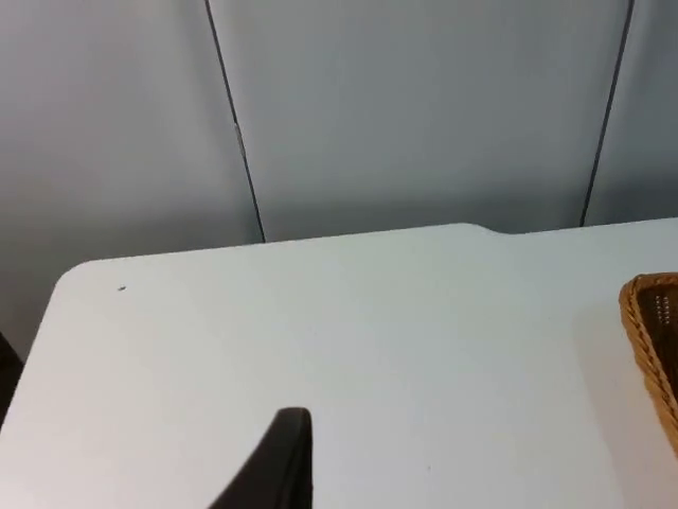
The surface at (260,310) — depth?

68.9 cm.

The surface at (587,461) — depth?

53.5 cm.

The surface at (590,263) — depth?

69.3 cm.

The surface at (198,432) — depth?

58.7 cm.

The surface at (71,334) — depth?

69.0 cm.

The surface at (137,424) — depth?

59.9 cm.

